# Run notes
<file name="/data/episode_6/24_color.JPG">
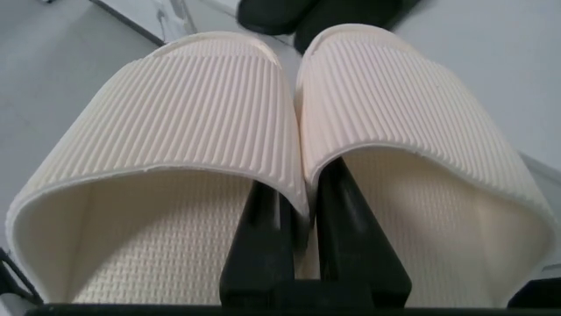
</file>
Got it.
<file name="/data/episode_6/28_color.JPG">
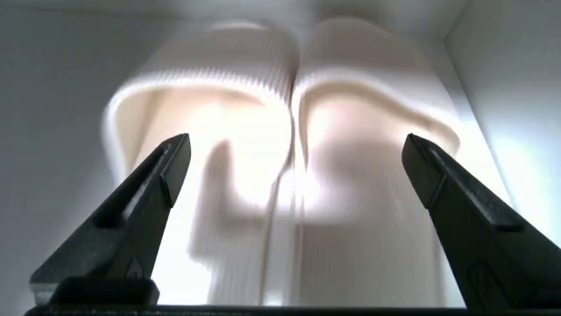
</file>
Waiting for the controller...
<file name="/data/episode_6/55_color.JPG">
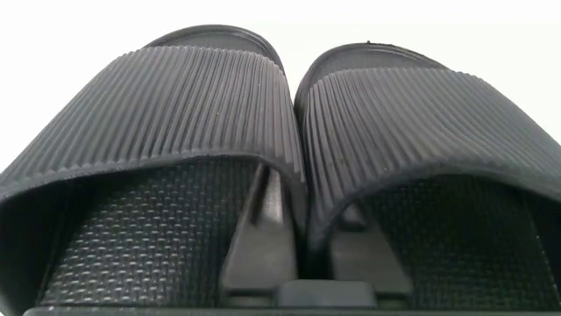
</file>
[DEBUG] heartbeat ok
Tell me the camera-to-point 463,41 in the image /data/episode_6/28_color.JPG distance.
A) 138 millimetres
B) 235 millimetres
B
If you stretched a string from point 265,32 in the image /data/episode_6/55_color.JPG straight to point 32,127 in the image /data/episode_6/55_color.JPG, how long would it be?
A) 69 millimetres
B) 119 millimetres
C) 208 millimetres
C
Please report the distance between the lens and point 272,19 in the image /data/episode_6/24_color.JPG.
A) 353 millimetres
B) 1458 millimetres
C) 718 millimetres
A
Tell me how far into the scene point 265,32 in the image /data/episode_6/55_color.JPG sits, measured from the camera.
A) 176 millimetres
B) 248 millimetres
A
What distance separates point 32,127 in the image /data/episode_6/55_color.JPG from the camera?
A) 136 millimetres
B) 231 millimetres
B
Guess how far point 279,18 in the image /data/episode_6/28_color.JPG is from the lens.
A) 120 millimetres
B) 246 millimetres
B
